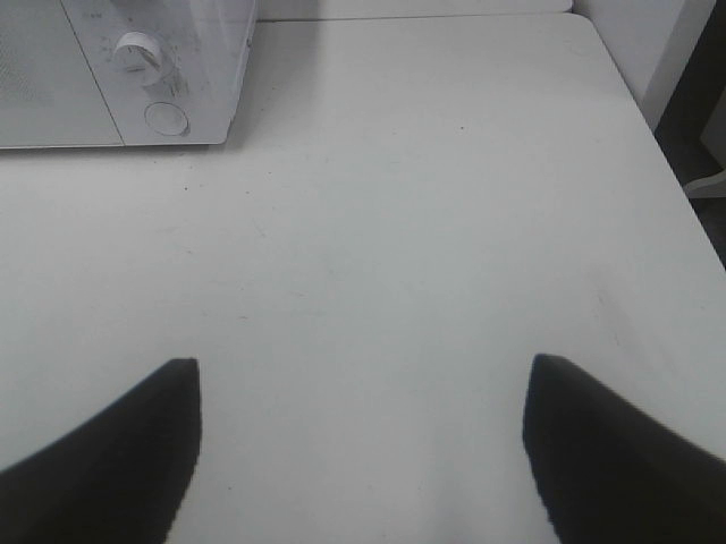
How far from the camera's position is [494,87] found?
0.598 meters

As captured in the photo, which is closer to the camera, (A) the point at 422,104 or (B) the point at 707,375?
(B) the point at 707,375

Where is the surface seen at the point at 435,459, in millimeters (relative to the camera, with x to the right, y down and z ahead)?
(44, 128, 348)

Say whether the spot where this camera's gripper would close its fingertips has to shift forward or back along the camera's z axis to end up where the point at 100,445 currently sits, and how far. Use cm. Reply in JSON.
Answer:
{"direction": "back", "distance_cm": 3.9}

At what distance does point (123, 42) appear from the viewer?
1.402 feet

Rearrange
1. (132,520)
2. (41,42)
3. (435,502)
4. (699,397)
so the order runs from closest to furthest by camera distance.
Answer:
(132,520) → (435,502) → (699,397) → (41,42)

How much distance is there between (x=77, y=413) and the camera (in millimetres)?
375

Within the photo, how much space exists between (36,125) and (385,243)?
12.76 inches

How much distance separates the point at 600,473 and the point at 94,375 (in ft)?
1.239

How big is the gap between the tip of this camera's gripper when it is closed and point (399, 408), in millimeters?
261

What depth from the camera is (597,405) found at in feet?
0.310

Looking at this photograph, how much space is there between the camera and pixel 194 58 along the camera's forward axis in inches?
17.80

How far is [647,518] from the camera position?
0.077 m

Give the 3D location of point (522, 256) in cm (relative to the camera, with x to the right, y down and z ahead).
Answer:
(12.6, 0.5, 44.9)

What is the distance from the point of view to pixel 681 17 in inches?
20.05

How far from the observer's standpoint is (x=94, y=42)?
0.440m

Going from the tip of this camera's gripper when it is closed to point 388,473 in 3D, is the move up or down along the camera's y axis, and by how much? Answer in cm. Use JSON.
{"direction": "down", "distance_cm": 10.4}

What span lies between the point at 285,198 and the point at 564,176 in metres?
0.249

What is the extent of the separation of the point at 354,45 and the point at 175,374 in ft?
1.996

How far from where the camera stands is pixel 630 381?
379mm

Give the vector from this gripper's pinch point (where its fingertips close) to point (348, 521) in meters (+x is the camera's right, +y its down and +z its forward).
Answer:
(-0.008, 0.125, 0.207)

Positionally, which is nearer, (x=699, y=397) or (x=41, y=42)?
(x=699, y=397)

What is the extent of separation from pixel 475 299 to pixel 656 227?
17.0cm

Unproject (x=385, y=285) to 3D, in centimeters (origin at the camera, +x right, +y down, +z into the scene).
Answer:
(1.7, 2.7, 43.4)

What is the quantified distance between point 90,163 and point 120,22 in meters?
0.156

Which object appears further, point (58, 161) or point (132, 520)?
point (58, 161)

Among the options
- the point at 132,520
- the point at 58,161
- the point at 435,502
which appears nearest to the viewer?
the point at 132,520
